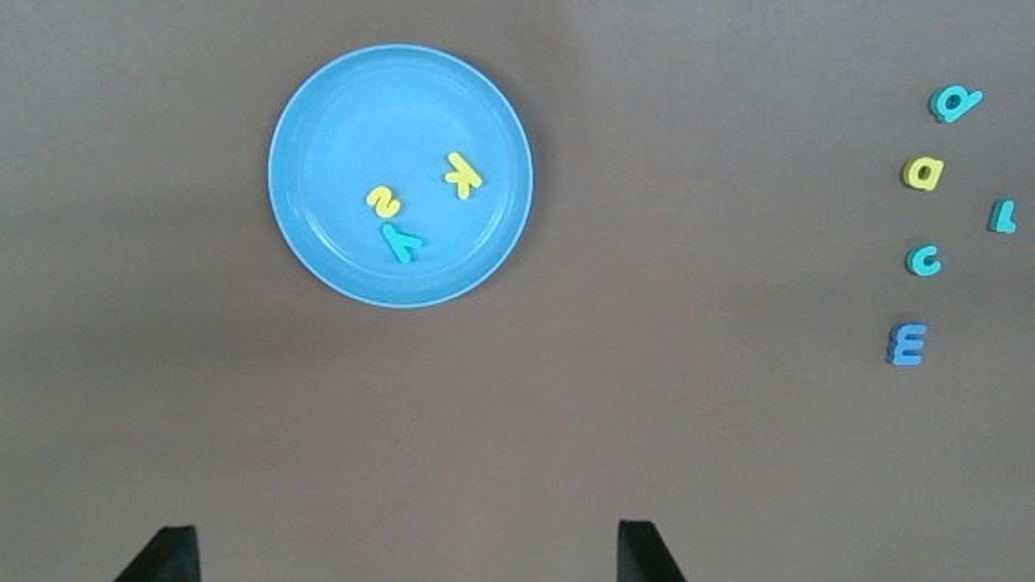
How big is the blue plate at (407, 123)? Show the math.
Actual span ≈ 19.8 cm
Edge pixels: (400, 44), (400, 307)
Span in the image = 307 − 44 = 263 px
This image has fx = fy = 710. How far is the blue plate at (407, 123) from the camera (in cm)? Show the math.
Depth = focal length × actual span / span in the image = 710 × 19.8 / 263 = 53.5 cm
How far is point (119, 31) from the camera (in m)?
0.521
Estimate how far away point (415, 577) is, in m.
0.652
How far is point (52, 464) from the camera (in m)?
0.617
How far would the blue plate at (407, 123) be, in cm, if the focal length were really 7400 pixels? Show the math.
Depth = focal length × actual span / span in the image = 7400 × 19.8 / 263 = 557.1 cm
